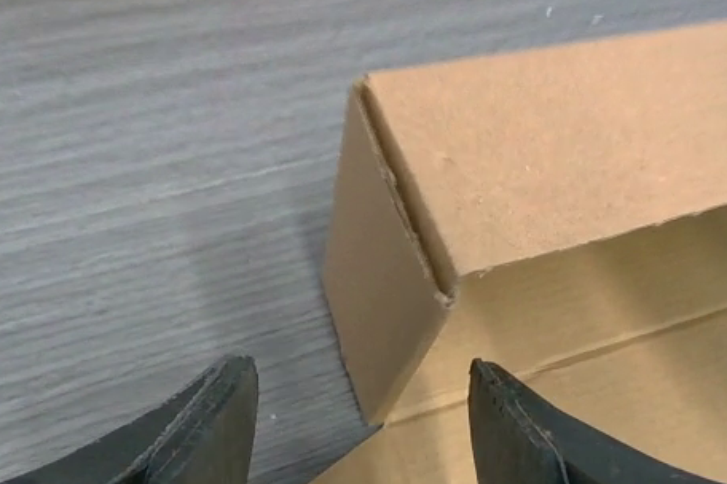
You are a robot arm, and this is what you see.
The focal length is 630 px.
1. Could you estimate how far the box at (592, 217) is from the fingertips of the gripper? Answer in centimeters. Tell me briefly.
6.4 cm.
